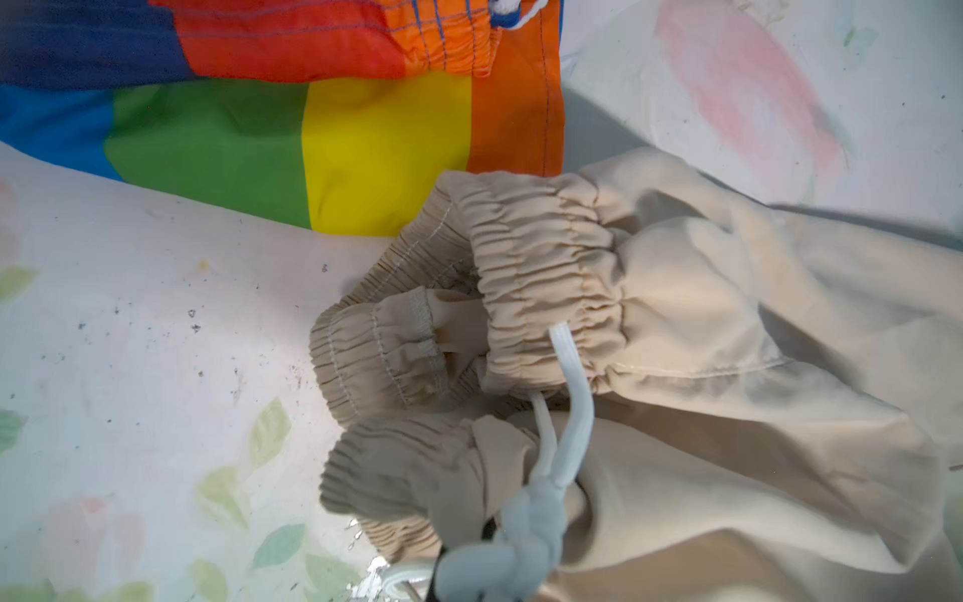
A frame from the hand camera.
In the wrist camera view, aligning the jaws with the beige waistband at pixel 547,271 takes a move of 2.6 cm right and 5.3 cm up.
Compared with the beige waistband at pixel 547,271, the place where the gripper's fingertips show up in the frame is lower.
